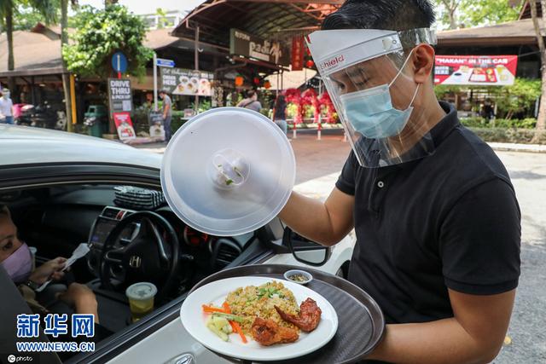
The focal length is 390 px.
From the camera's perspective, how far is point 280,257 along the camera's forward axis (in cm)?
220

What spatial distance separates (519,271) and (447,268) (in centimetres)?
16

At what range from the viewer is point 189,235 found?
2385mm

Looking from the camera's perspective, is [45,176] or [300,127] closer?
[45,176]

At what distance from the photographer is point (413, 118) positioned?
1152 mm

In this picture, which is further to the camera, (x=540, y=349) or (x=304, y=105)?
(x=304, y=105)

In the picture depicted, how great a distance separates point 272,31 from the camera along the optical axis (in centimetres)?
1578

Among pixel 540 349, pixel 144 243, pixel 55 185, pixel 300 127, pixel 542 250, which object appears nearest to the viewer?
pixel 55 185

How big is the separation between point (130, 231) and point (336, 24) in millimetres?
1803

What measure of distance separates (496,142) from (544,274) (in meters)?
12.9

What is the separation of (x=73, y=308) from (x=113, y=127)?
12.4 m

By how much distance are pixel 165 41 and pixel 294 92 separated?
6.00 m

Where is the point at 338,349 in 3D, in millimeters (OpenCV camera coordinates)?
(177, 455, 1052)

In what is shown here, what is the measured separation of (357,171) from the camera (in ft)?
4.44

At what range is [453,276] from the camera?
3.12 ft

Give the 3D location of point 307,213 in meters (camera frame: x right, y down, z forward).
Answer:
(0.13, 0.12, 1.45)

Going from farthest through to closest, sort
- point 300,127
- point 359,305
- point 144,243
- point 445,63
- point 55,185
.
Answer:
point 300,127
point 445,63
point 144,243
point 55,185
point 359,305

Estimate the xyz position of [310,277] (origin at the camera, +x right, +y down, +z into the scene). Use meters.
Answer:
(0.14, 0.35, 1.41)

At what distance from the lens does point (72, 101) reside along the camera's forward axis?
14.2 meters

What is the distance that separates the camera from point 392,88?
1137 millimetres

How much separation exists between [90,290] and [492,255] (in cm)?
207

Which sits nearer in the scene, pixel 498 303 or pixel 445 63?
pixel 498 303

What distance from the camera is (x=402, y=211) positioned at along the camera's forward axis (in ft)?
3.59
